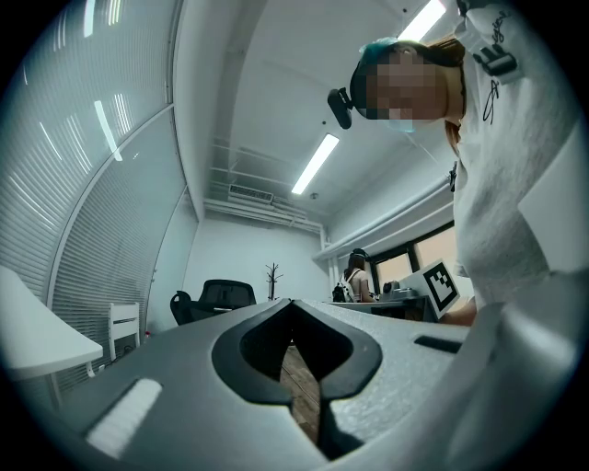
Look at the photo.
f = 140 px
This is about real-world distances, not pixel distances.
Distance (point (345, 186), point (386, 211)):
1.19 m
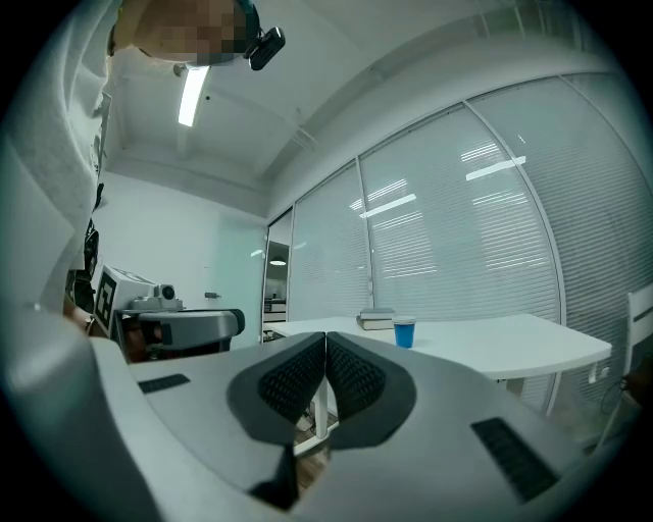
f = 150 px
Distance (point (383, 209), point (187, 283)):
2.54 m
